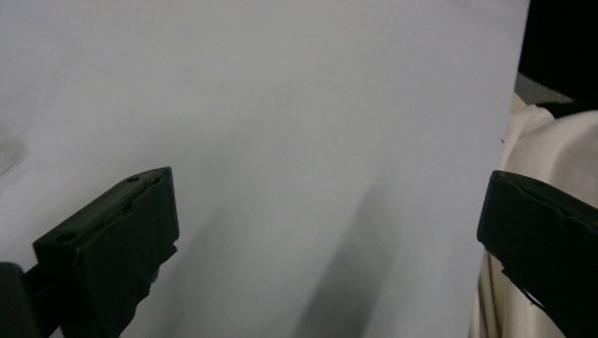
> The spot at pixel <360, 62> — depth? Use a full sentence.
The photo places the spot at pixel <360, 62> at a depth of 189mm.
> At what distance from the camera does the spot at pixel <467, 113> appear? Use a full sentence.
From the viewpoint of this photo, the spot at pixel <467, 113> is 199mm away.
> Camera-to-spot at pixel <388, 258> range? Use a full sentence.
The camera depth at the spot at pixel <388, 258> is 133mm.
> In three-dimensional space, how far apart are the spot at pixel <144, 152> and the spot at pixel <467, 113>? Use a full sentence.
The 3D distance between the spot at pixel <144, 152> and the spot at pixel <467, 113> comes to 190mm.
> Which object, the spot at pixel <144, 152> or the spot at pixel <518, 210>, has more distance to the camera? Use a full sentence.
When the spot at pixel <144, 152> and the spot at pixel <518, 210> are compared by camera distance, the farther is the spot at pixel <144, 152>.
